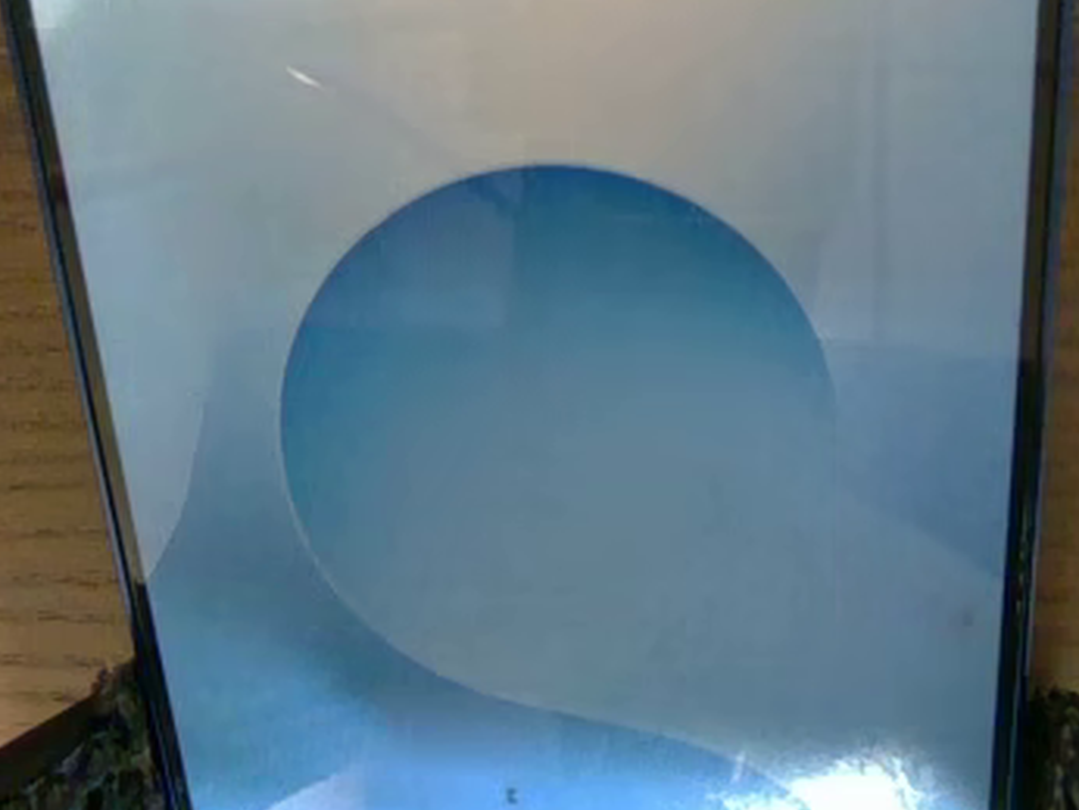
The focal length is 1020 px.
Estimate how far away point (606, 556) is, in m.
0.083
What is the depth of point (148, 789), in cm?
9.4
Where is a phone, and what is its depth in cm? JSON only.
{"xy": [547, 113], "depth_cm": 7.4}
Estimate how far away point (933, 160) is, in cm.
7.5
